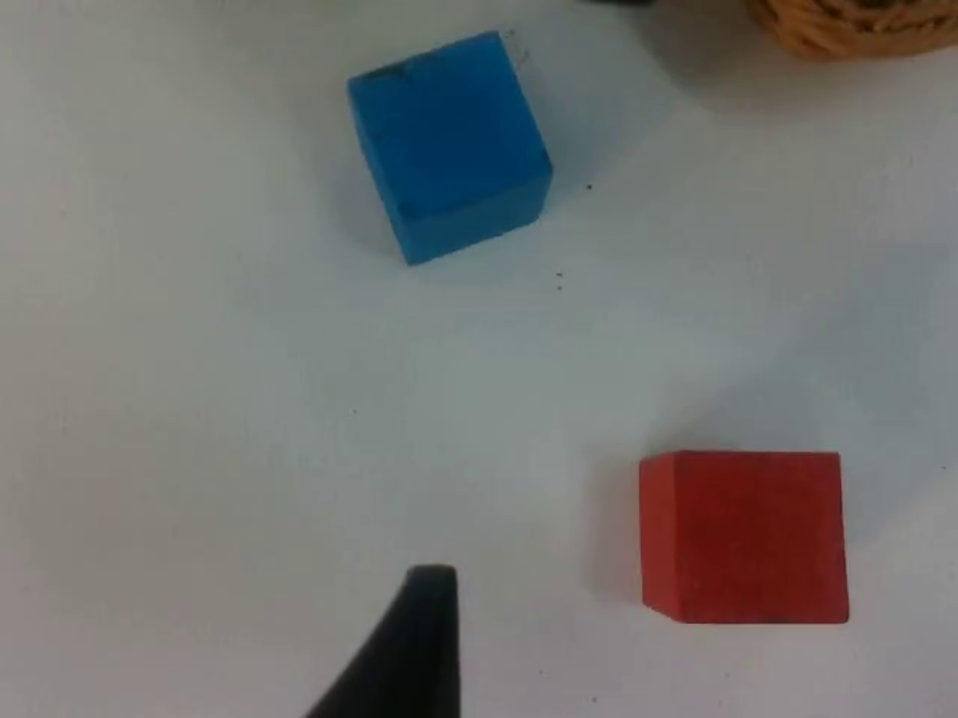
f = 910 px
Tell me the distance between the camera and the small red wooden cube at pixel (743, 536). Reply in plain English.
About 262 mm.

How broad is the small red wooden cube at pixel (743, 536)? Reply in plain English.
I'd put it at 65 mm.

Between the blue cube at pixel (449, 144) and the small red wooden cube at pixel (743, 536), how far is it? Reply in plain English.
Around 144 mm, point to point.

